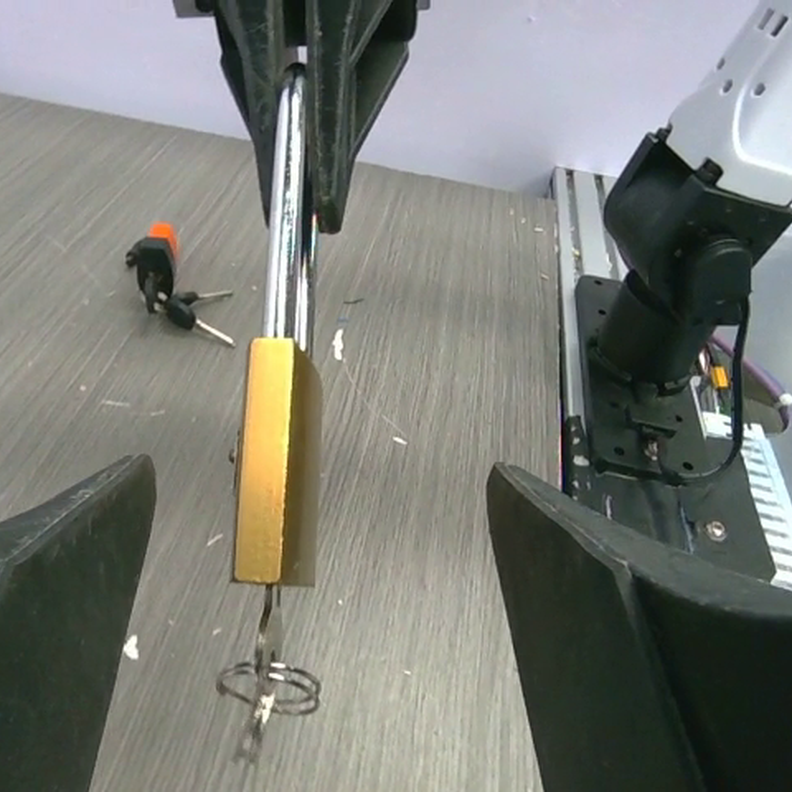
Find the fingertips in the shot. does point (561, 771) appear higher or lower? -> In the shot, point (561, 771) appears lower than the fingertips.
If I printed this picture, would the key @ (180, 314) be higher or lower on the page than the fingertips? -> The key @ (180, 314) is higher in the picture.
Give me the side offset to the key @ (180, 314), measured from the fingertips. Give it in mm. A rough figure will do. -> Close to 97 mm to the left.
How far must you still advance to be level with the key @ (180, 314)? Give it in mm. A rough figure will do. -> The key @ (180, 314) is 233 mm ahead.
